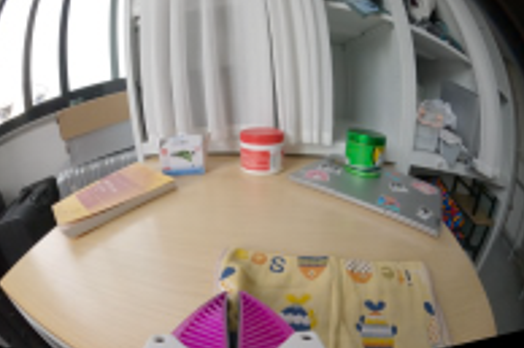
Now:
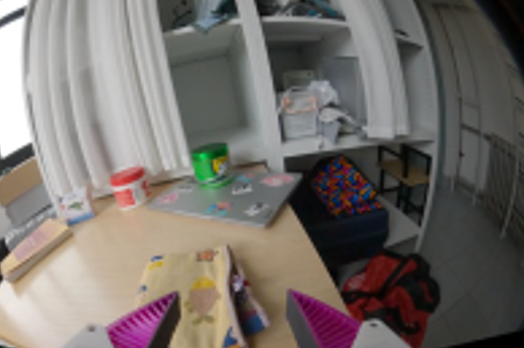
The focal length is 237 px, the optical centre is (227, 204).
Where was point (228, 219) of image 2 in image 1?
[403, 218]
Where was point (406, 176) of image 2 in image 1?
[474, 214]
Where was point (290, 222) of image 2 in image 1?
[447, 235]
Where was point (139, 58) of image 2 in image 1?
[297, 13]
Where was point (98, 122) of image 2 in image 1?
[228, 67]
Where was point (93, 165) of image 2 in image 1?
[213, 114]
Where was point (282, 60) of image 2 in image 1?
hidden
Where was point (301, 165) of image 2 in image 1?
hidden
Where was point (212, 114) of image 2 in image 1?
hidden
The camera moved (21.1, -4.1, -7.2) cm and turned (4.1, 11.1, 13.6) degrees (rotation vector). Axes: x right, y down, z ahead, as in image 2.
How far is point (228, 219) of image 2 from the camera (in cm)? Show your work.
Same point in image 1: (403, 218)
Lens distortion: too large to triangulate
Depth ≈ 41.2 cm
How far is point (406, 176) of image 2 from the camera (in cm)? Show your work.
Same point in image 1: (474, 214)
Lens distortion: too large to triangulate
Depth ≈ 108.1 cm
